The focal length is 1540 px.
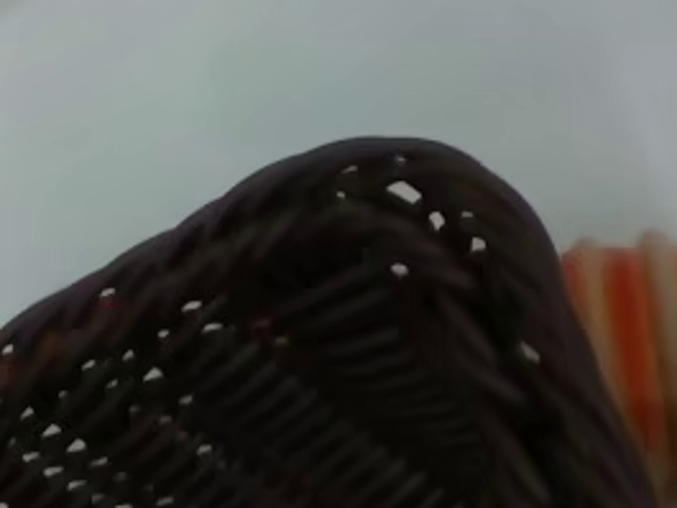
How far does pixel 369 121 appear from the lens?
404 millimetres

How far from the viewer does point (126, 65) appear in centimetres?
42.4

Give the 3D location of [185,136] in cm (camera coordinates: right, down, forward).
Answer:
(-4.1, -3.1, 41.0)

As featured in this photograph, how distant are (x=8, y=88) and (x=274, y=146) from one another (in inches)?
3.09

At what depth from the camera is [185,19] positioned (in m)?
0.43

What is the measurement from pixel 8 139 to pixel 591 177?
0.15 metres

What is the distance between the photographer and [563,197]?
1.264 ft

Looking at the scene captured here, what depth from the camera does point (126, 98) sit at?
1.375ft

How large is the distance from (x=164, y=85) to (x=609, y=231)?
0.415 ft

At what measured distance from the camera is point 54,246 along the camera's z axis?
40.0 centimetres

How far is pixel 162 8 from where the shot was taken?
1.416 ft

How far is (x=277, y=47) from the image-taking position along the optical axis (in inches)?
16.53

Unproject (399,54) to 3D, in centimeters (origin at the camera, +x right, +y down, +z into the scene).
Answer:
(1.6, -5.3, 41.3)

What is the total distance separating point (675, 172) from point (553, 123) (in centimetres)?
3.4

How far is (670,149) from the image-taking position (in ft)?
1.27

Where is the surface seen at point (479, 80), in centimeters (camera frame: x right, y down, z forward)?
(3.7, -4.5, 40.5)

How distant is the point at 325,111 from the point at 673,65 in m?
0.09
